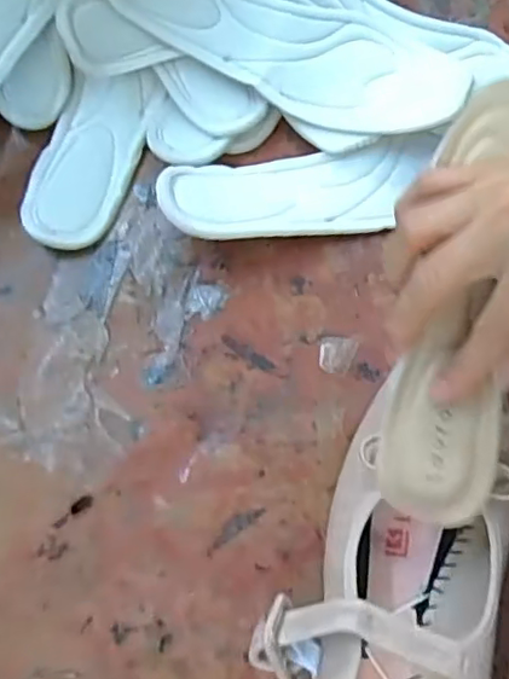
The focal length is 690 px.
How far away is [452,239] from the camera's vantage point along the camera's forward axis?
27.5 centimetres

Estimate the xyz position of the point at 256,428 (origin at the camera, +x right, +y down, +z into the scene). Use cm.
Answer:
(0.4, 4.5, 38.4)

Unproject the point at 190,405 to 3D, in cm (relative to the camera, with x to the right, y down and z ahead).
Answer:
(-3.1, 3.2, 38.9)

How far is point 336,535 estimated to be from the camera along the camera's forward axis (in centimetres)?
33.9

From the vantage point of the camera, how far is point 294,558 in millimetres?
366

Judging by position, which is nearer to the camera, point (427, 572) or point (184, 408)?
point (427, 572)

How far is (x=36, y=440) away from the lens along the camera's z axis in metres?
0.40

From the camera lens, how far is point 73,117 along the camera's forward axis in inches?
16.76

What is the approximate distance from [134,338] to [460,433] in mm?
192

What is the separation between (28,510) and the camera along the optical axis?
0.39 metres

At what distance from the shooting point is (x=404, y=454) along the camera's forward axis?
0.31m

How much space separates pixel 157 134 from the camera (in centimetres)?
42.3

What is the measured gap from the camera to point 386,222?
399 millimetres

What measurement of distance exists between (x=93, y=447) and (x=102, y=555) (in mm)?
53

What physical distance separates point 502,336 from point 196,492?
7.22 inches

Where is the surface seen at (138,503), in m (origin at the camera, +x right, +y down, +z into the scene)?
(-0.055, 0.080, 0.381)

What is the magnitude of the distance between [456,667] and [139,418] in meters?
0.20

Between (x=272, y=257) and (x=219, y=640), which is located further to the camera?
(x=272, y=257)

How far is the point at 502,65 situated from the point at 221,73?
0.577ft

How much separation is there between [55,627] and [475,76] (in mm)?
377
